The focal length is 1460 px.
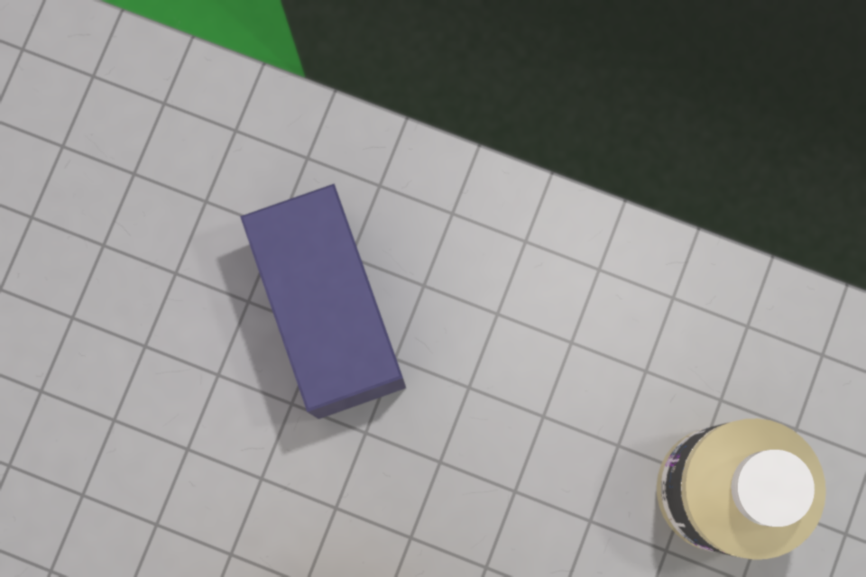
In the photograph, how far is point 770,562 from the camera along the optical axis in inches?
26.99

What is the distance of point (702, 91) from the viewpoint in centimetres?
119.4

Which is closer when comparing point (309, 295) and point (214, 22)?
point (309, 295)

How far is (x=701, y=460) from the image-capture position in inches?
23.81

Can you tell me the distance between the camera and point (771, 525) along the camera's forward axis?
1.867ft

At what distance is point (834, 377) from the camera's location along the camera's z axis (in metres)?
0.698

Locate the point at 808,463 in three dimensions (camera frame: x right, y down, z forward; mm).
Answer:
(154, 72, 599)

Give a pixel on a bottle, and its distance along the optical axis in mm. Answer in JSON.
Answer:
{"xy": [742, 489], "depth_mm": 571}

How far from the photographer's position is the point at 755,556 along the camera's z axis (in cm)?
60.2

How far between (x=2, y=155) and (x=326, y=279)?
19.1 centimetres

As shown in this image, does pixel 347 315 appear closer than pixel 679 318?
Yes

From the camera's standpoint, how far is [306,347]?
2.087ft

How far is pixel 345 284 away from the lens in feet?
2.100

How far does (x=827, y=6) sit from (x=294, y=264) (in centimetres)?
47.1

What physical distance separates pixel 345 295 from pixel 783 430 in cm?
19.6

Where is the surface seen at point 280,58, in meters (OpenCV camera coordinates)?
(-0.178, -0.269, 1.697)

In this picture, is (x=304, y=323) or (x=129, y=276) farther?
(x=129, y=276)

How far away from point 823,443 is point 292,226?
0.272 metres
